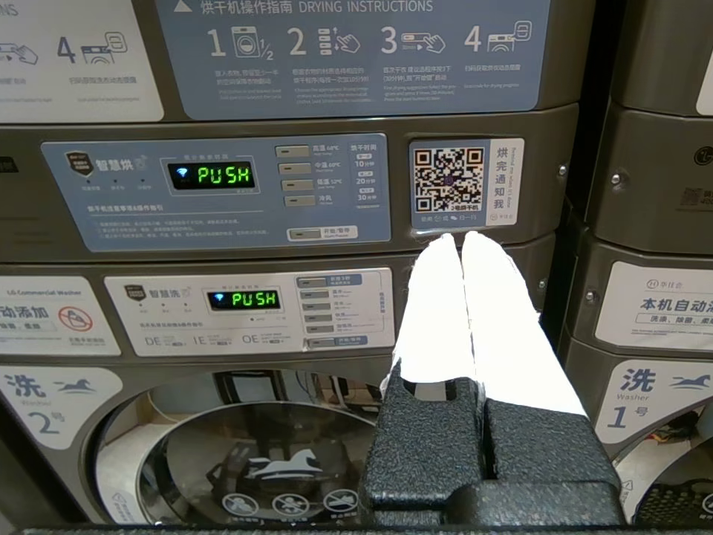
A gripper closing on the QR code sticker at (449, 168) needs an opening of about 0.063 m.
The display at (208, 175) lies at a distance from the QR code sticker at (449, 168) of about 0.207 m.
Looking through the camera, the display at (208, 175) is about 0.416 m away.
